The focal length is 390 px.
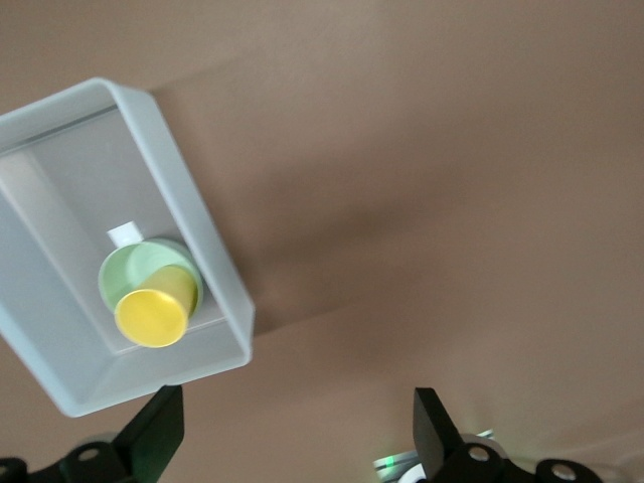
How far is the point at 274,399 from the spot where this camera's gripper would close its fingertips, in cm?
47.2

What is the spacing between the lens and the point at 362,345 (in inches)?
22.19

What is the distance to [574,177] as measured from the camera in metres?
0.479

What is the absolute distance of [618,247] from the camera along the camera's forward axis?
0.515 m

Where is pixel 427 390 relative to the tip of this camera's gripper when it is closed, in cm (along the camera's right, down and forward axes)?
(4.8, -0.9, -2.2)

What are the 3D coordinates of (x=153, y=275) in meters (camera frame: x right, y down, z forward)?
(-0.206, 0.035, 0.467)

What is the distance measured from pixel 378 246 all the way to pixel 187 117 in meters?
0.276

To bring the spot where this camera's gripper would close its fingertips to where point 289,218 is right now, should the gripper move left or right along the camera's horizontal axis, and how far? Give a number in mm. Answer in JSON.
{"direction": "left", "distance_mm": 34}

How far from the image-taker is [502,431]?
0.636 meters

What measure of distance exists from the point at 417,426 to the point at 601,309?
548mm

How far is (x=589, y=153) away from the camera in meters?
0.468

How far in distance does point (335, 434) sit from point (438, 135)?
48.0cm

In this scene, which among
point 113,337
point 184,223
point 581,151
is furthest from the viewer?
point 113,337

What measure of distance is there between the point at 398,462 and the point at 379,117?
55.9cm

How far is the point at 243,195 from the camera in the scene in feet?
1.564

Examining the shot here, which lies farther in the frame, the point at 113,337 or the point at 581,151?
the point at 113,337

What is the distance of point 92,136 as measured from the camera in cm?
44.4

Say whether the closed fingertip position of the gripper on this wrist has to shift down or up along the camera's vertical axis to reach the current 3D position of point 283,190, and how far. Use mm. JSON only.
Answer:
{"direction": "up", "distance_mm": 129}

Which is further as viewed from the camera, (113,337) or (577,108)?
(113,337)

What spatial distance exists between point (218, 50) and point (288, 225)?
0.211 m

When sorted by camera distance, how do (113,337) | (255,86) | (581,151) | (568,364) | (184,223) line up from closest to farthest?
(184,223), (255,86), (581,151), (113,337), (568,364)

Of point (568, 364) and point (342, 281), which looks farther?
point (568, 364)

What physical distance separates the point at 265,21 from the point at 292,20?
0.029 meters

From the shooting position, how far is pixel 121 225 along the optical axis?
1.597ft

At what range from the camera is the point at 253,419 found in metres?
0.610

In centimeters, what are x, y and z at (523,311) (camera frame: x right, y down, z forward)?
(28.1, 9.3, 54.9)

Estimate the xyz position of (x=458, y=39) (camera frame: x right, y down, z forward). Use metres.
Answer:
(0.144, -0.223, 0.418)
